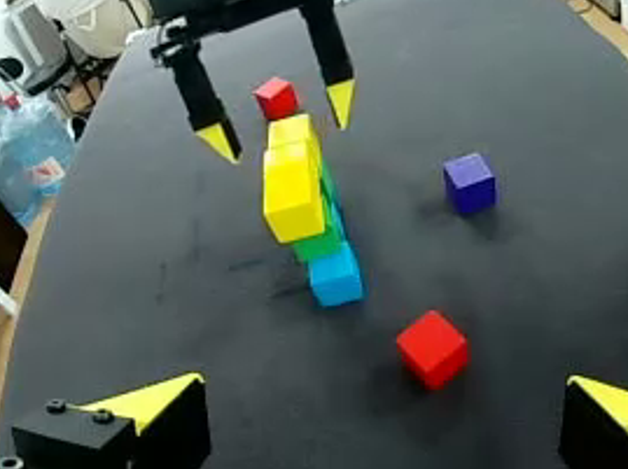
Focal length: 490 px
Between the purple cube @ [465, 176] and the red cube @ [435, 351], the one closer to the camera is the red cube.
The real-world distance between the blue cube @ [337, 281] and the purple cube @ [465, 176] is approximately 5 inches.
